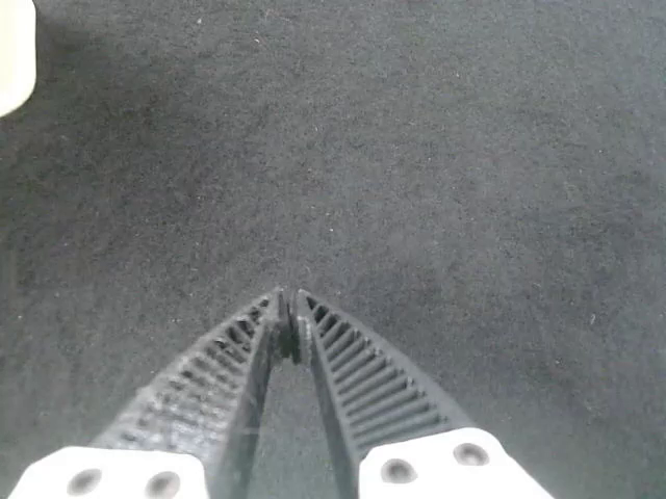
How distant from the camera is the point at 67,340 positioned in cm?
17.1

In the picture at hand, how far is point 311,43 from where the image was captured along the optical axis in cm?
21.4

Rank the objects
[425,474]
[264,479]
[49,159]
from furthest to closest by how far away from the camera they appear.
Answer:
[49,159] > [264,479] > [425,474]

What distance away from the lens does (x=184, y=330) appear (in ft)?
0.562

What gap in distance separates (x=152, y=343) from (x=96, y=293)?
1.17 inches

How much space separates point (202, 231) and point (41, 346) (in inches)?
2.74

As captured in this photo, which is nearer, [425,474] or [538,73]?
[425,474]

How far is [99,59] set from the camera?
0.697 feet

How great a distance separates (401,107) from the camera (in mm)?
201

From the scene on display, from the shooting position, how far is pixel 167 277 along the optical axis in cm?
17.8

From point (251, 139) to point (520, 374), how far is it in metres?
0.137

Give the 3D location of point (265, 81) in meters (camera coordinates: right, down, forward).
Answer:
(-0.027, -0.071, 0.207)

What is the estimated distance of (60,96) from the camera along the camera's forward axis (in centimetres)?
20.6

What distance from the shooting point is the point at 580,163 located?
190 mm

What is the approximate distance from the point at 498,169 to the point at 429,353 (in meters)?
0.080

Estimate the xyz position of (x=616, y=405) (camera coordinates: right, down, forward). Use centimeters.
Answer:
(9.7, 5.5, 15.9)

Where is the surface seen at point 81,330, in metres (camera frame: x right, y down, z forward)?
(-0.089, 0.032, 0.172)

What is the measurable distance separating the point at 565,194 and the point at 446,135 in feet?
0.170

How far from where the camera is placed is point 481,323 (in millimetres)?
170

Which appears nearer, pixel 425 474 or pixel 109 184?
pixel 425 474

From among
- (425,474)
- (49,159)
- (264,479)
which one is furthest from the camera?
(49,159)

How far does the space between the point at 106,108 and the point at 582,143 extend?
0.654 ft
